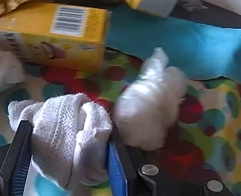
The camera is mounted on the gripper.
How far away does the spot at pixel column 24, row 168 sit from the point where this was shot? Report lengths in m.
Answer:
0.085
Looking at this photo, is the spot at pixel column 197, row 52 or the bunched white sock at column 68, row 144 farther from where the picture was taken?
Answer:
spot at pixel column 197, row 52
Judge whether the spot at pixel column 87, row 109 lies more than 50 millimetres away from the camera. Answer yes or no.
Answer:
yes
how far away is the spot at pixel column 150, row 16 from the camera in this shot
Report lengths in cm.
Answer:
21.6
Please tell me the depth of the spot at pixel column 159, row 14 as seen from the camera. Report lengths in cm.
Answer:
21.4
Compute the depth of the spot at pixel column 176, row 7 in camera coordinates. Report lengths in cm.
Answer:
24.2
